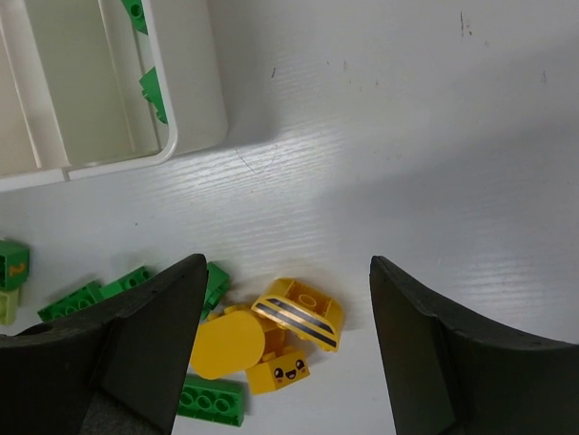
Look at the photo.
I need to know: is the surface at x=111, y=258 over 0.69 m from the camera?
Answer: No
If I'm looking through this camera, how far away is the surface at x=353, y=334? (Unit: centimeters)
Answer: Depth: 27.0 cm.
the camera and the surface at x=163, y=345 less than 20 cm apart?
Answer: Yes
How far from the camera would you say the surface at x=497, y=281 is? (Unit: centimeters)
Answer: Around 23.7 cm.
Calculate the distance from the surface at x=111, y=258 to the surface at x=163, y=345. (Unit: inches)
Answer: About 9.1 in apart.
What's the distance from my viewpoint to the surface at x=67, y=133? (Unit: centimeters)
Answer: That's 22.1 cm.
